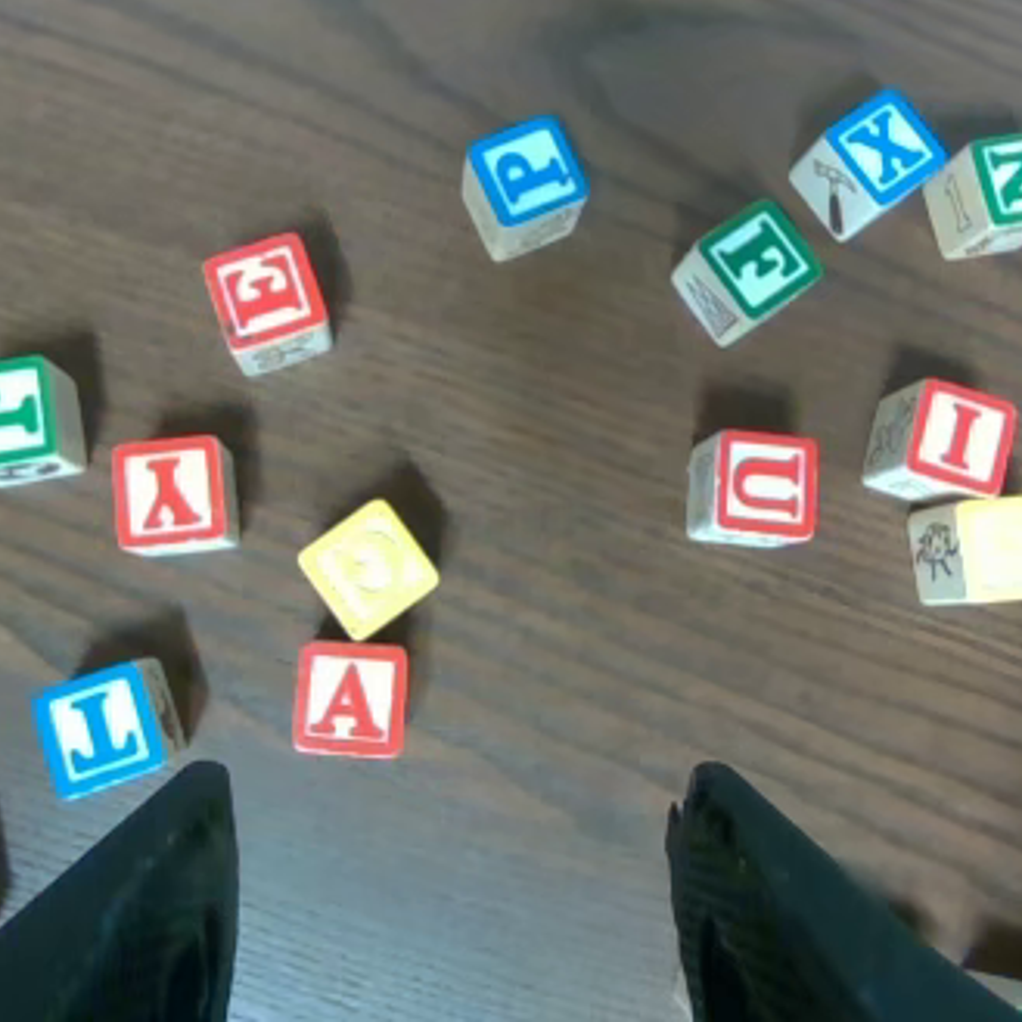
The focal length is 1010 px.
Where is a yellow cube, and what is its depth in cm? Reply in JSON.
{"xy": [368, 570], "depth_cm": 28.6}
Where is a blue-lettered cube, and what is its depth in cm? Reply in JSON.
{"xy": [871, 156], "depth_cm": 31.4}
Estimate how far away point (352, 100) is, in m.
0.339
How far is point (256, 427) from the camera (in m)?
0.321
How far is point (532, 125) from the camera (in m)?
0.308
